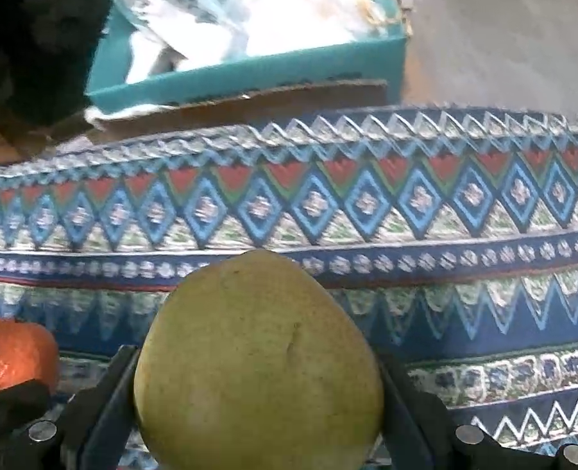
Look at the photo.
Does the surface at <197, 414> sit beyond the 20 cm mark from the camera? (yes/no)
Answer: no
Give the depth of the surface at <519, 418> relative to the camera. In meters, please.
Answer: 0.185 m or so.
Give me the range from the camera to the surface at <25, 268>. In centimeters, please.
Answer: 26.6 cm or so.
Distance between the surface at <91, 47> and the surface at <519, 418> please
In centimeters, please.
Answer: Roughly 68.2 cm in a straight line.
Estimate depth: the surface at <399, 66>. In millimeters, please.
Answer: Estimated at 380 mm.
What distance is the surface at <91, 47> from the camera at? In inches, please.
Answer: I'd say 20.3 in.
